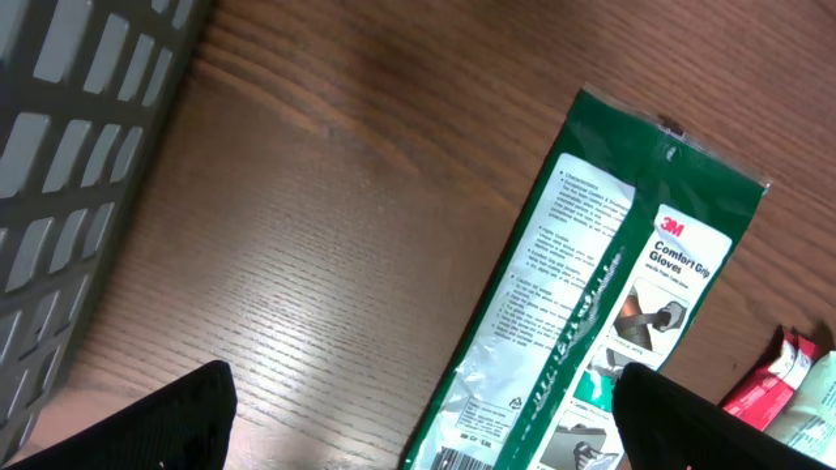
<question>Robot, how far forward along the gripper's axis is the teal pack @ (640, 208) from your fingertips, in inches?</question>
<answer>6.5 inches</answer>
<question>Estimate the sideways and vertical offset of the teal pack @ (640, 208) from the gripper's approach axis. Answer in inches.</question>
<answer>right: 5.2 inches / down: 1.0 inches</answer>
